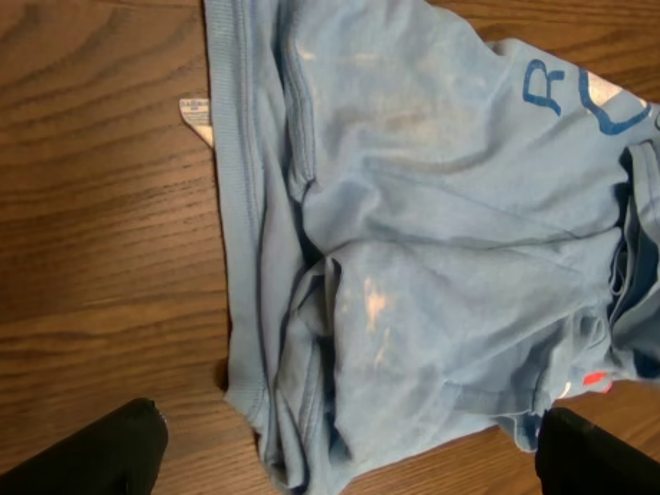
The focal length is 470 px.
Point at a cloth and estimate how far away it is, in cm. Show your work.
Location: (485, 210)
Edges: (505, 40), (527, 450)
Size in pixels = sqrt((527 - 505)**2 + (450 - 40)**2) = 411 px
Actual size ~ 23.7 cm
Distance = focal length * actual size / size in pixels = 470 * 23.7 / 411 = 27.1 cm
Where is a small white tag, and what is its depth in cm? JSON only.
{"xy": [192, 106], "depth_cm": 20.5}
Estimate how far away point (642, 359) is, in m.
0.310
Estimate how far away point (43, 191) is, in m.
0.187
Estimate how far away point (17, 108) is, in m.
0.181
